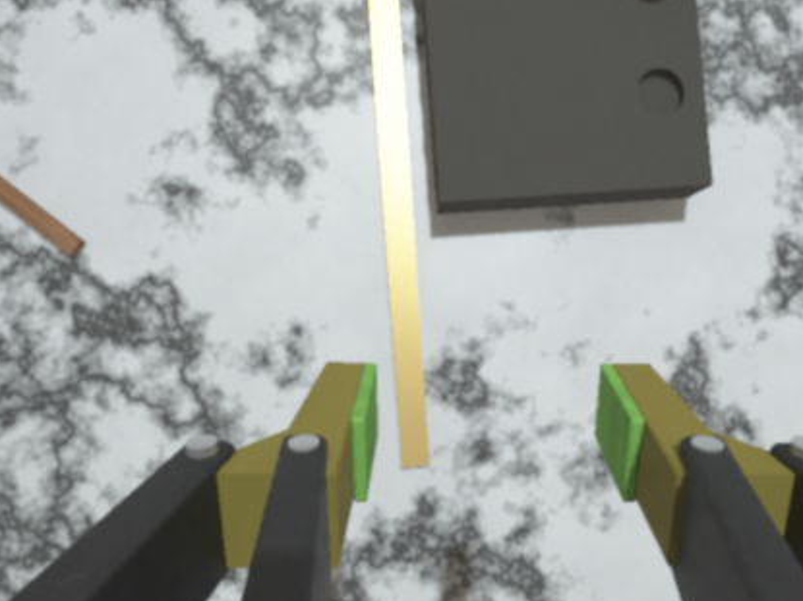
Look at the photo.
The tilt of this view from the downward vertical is 3 degrees.
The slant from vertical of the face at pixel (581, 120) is 90 degrees.
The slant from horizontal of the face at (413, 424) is 0 degrees.
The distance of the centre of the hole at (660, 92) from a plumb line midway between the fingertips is 6.2 in.
